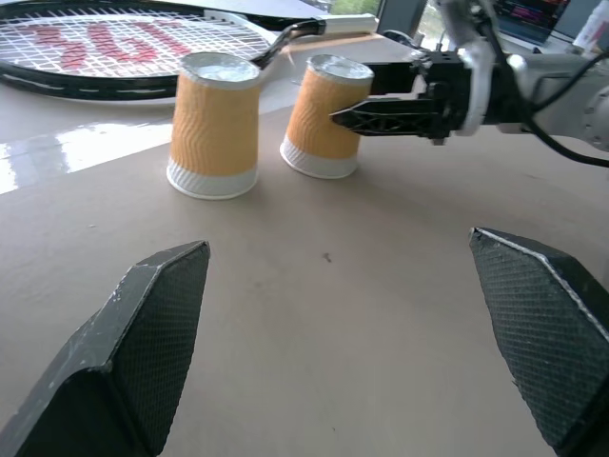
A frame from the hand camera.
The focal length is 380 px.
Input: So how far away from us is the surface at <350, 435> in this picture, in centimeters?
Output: 16.5
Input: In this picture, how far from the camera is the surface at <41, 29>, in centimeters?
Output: 40.2
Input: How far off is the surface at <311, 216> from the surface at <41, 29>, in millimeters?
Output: 378
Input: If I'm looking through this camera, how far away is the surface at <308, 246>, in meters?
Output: 0.253
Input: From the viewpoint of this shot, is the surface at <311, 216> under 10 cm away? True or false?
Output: false
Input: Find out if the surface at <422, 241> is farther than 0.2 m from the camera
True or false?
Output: true
